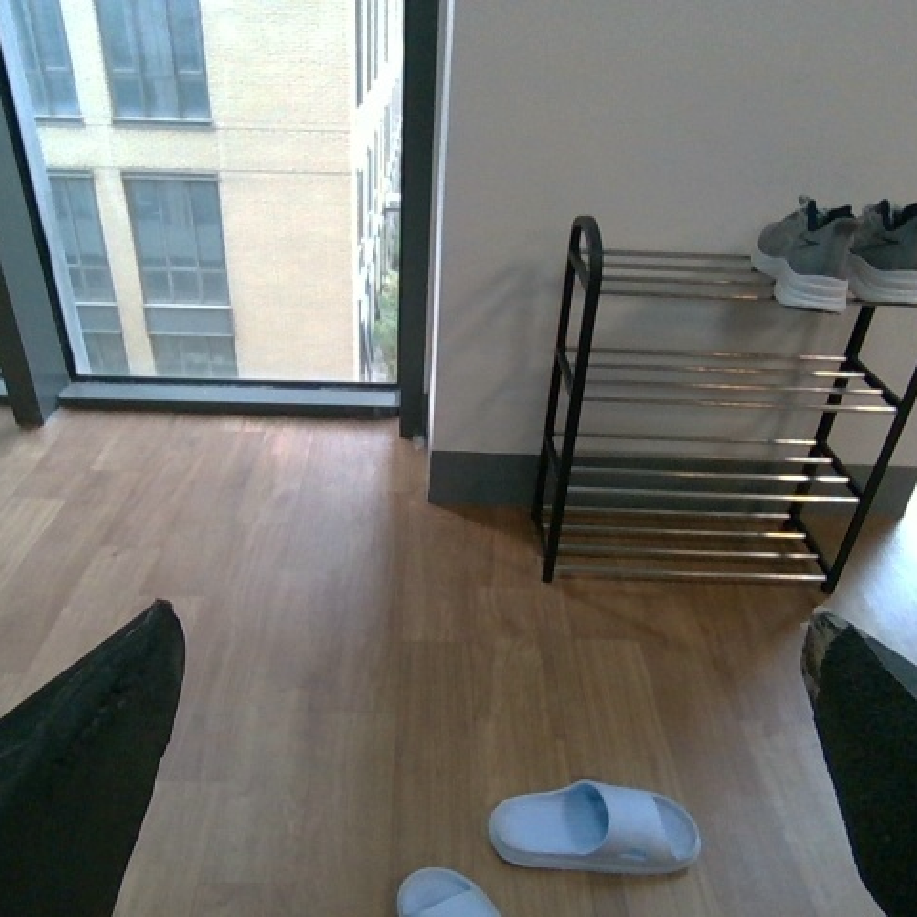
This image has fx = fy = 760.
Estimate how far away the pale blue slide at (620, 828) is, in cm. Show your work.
Physical size ≈ 23.1 cm
Edge pixels: (489, 819), (699, 834)
Size in the image = √((699 − 489)² + (834 − 819)²) = 211 px
Distance from the camera = focal length × physical size ÷ size in the image = 760 × 23.1 ÷ 211 = 83.2 cm
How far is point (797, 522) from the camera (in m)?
1.29
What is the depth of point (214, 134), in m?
1.44
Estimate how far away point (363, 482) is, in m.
1.45
